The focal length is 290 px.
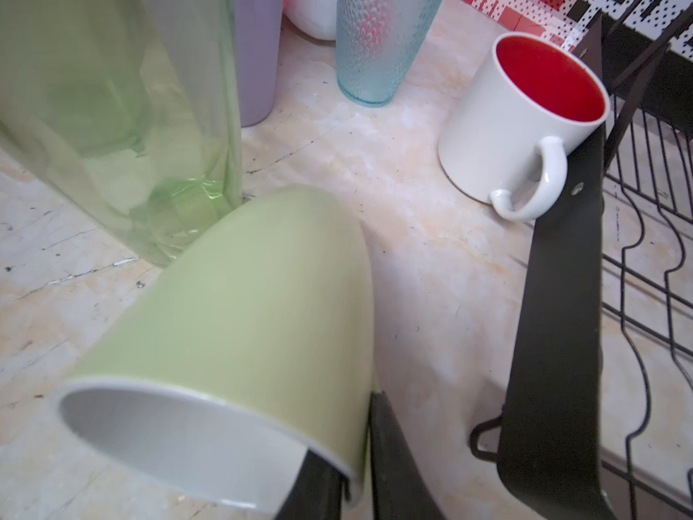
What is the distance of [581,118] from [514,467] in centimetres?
20.7

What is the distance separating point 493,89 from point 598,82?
3.20 inches

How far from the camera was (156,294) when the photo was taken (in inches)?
3.05

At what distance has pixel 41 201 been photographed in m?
0.17

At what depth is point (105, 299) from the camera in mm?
152

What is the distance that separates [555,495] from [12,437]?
8.37 inches

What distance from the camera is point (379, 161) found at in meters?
0.23

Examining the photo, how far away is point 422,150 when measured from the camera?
0.25 metres

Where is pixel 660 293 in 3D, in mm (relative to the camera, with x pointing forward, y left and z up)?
(227, -253, -25)

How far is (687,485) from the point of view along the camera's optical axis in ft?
0.55

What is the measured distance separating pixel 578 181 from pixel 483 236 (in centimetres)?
6.6

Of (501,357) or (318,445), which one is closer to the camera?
(318,445)

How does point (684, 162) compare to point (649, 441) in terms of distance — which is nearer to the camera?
point (649, 441)

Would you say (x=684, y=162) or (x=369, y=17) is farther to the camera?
(x=684, y=162)

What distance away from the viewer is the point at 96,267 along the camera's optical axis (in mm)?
157

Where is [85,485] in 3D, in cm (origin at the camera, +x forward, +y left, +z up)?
(12.2, 10.5, -8.5)

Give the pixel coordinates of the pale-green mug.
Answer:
(250, 306)

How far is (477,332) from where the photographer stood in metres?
0.19
